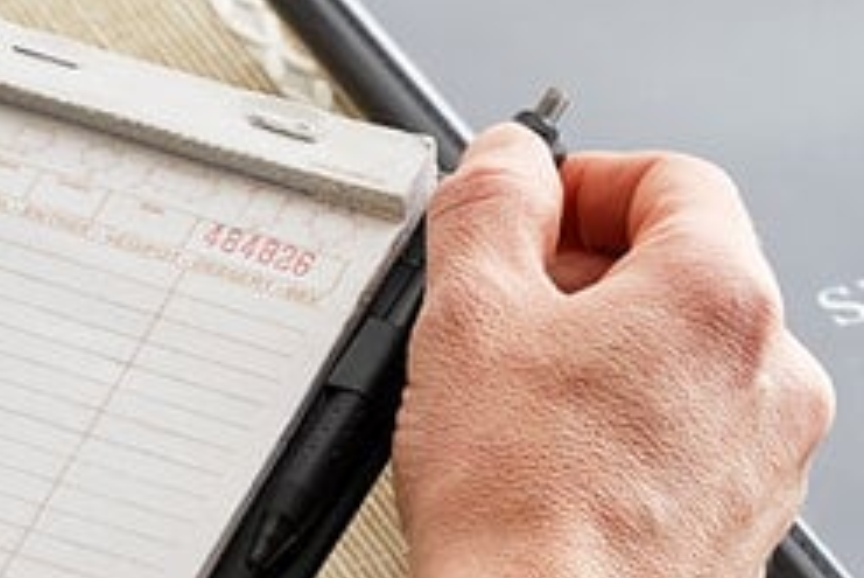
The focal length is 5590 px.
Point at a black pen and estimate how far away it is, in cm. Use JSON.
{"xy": [362, 387], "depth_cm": 101.0}
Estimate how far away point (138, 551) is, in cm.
98.6
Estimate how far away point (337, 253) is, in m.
1.026
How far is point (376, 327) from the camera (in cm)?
102.5
